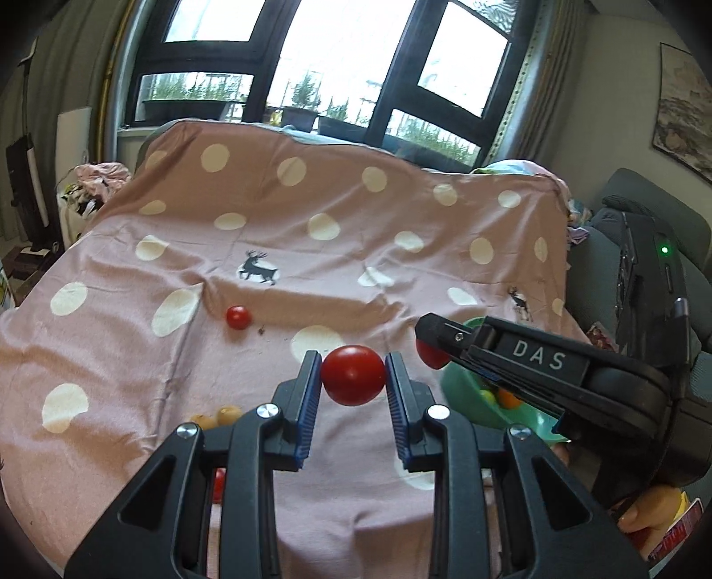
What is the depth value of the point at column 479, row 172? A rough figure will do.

roughly 30 in

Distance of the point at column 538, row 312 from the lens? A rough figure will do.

roughly 23 in

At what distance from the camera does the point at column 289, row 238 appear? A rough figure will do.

roughly 20 in

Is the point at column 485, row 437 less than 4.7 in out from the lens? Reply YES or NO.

YES

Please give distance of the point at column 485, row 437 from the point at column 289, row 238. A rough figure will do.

roughly 19 in

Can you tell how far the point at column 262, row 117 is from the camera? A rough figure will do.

roughly 39 in

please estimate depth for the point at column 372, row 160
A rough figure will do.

roughly 24 in

